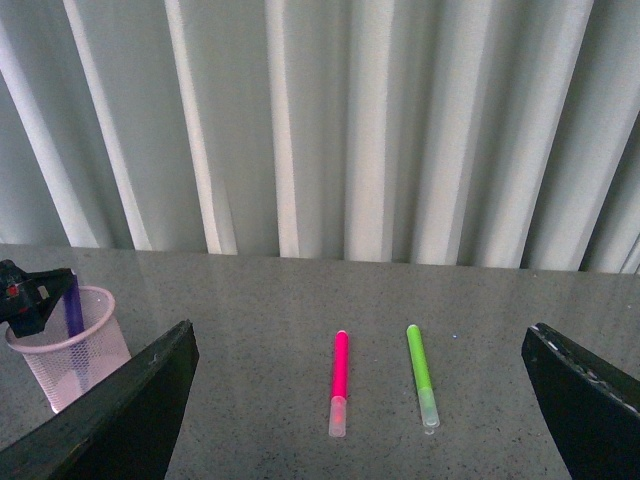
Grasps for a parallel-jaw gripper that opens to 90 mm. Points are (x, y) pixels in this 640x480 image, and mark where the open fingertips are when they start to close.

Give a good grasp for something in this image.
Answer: [[403, 372], [435, 372]]

